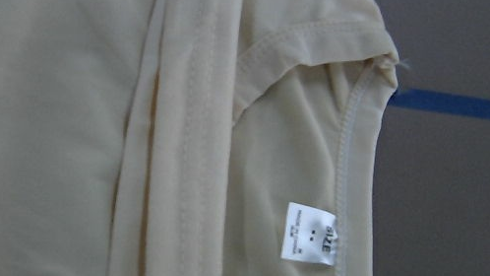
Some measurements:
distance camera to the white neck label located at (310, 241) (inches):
6.7
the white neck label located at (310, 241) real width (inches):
0.8
